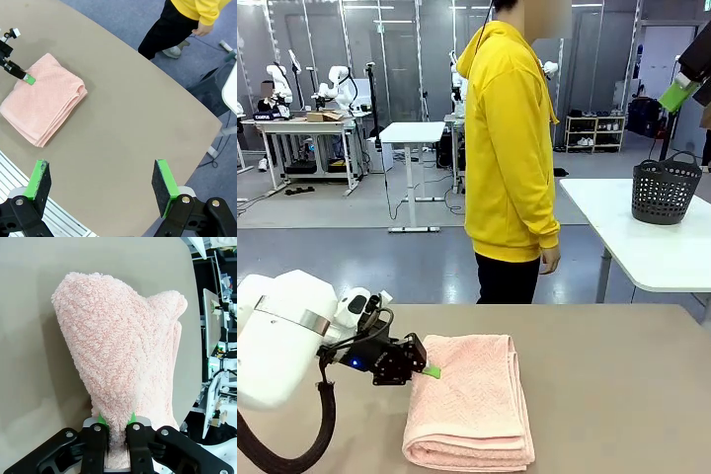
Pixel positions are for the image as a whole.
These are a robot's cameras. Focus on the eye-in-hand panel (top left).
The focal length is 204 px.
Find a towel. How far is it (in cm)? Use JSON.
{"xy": [46, 98], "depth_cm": 64.3}
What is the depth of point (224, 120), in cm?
155.3
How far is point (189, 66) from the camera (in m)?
1.669
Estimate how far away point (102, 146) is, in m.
0.669
